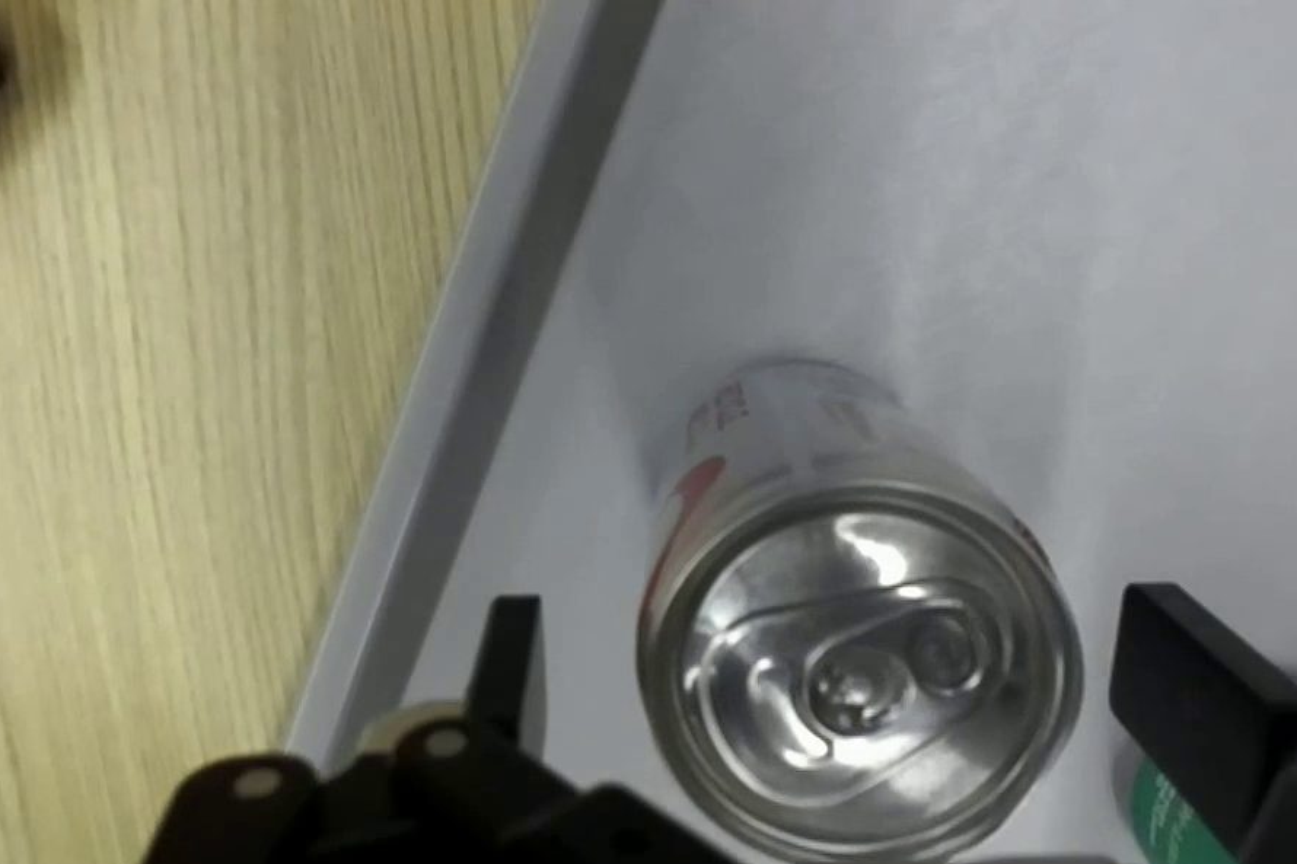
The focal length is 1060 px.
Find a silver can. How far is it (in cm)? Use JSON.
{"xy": [857, 646], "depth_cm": 13.9}
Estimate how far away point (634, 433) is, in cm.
23.2
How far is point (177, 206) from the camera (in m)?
0.229
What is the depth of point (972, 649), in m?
0.138
